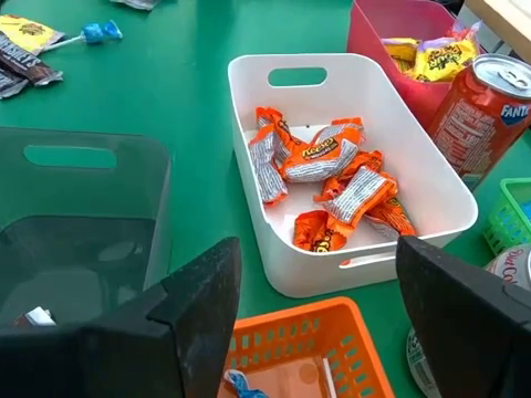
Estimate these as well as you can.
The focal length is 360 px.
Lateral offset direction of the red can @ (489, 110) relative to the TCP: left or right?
right
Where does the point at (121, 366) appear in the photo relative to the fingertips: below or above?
below
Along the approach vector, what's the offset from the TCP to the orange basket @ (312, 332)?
0.075 metres
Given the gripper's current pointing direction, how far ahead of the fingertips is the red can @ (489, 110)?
0.163 metres
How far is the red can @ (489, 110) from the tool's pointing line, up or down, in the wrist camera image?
up by 0.025 metres
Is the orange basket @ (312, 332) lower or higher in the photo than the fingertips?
lower
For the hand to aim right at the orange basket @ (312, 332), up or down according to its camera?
down
